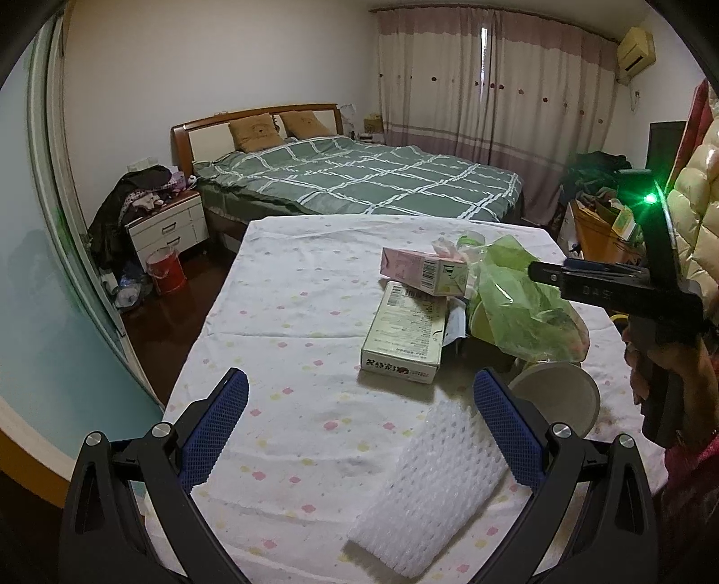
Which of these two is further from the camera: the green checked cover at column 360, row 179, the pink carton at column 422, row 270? The green checked cover is the more distant one.
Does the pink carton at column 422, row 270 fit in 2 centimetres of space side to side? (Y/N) N.
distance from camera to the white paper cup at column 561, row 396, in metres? 0.167 metres.
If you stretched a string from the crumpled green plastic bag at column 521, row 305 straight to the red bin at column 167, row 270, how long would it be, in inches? Looks like 70.5 inches.
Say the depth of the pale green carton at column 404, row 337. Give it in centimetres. Its depth is about 26.2 centimetres.
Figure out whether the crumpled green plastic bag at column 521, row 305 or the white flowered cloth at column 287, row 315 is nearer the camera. The crumpled green plastic bag sits closer.
